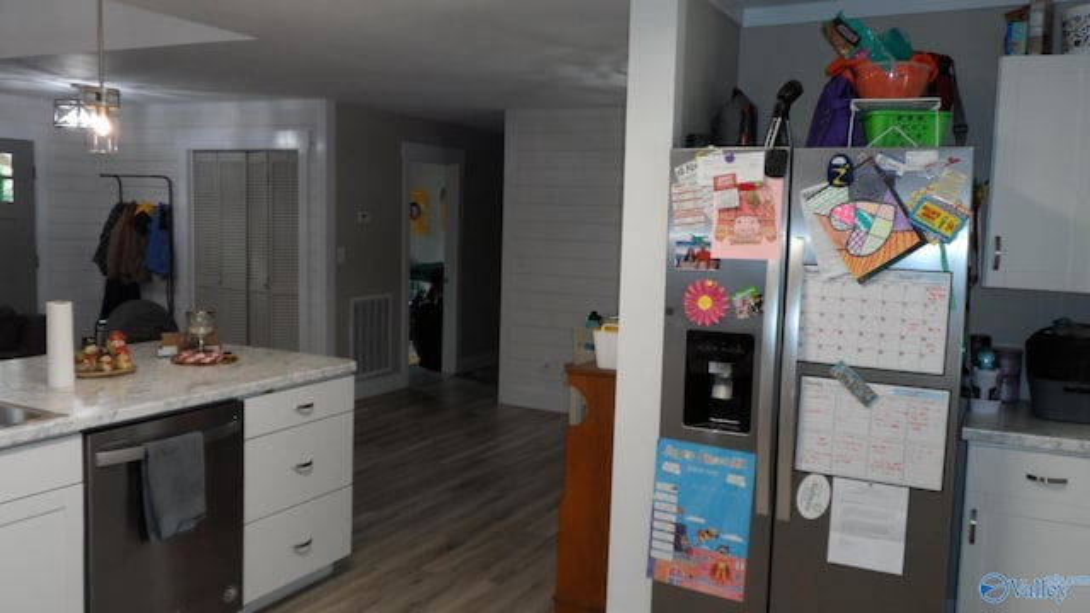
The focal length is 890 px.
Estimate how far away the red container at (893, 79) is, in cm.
273.6
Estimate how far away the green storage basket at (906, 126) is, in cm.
265.4
